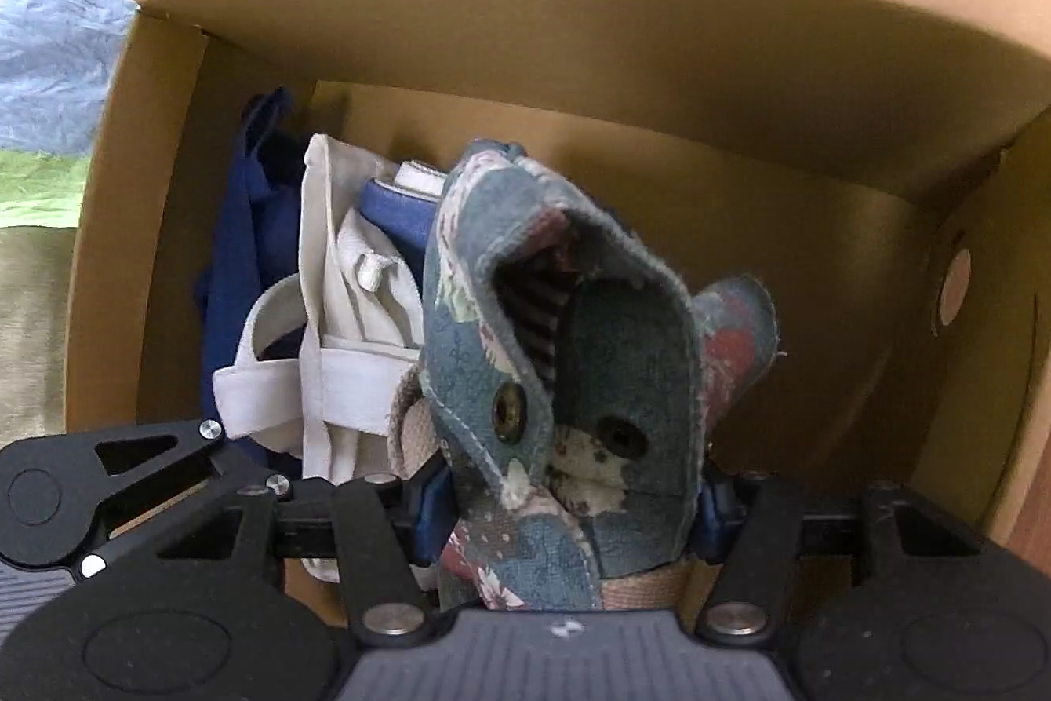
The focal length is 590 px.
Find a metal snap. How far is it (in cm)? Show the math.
Position in the image: (510, 399)
Endpoints: (509, 381), (509, 443)
Span in pixels = 443 - 381 = 62 px
True span: about 1.0 cm
Distance from the camera = focal length * true span / span in pixels = 590 * 1.0 / 62 = 9.5 cm
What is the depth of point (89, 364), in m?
0.20
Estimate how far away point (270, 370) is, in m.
0.19
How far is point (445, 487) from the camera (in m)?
0.10
